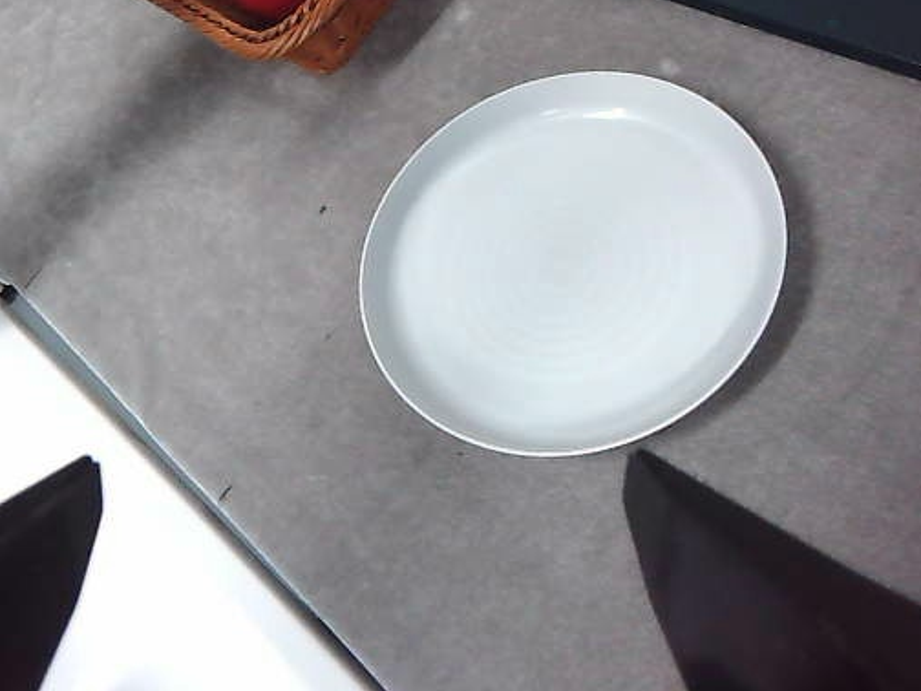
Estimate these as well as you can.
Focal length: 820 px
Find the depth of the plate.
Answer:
About 37.2 centimetres.
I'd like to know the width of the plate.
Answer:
About 18.3 centimetres.
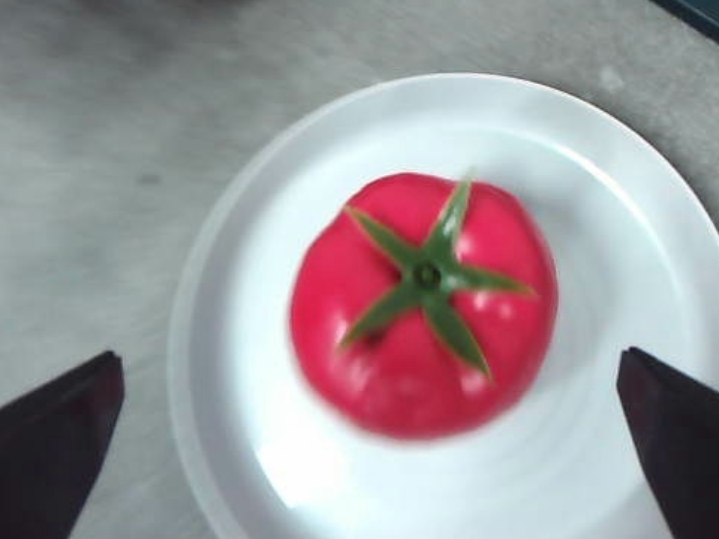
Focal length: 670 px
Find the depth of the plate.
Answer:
About 21.6 centimetres.
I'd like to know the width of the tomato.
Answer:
About 7.2 centimetres.
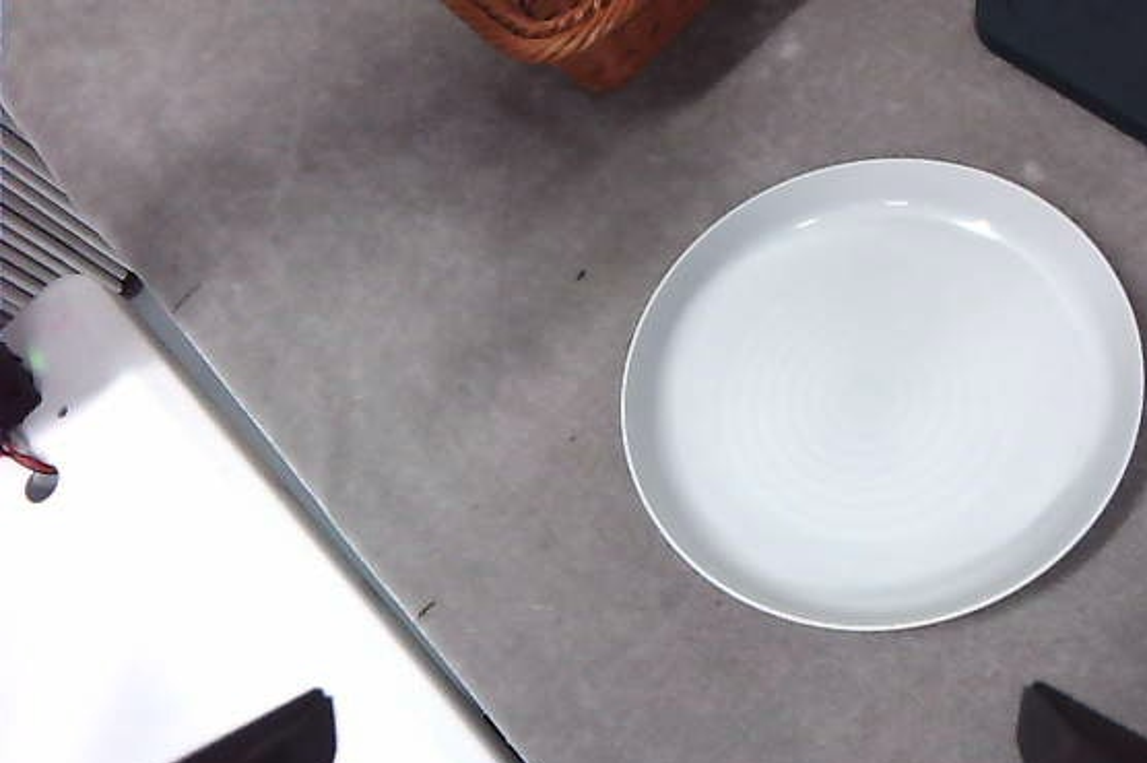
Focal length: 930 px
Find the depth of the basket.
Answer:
About 39.7 centimetres.
